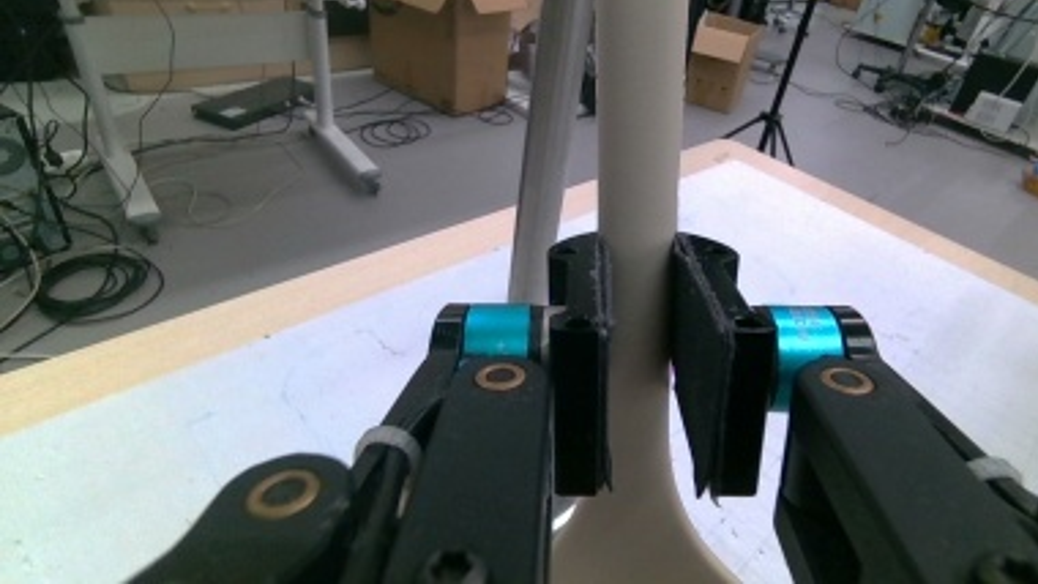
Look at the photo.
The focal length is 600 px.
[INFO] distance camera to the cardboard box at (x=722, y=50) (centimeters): 270
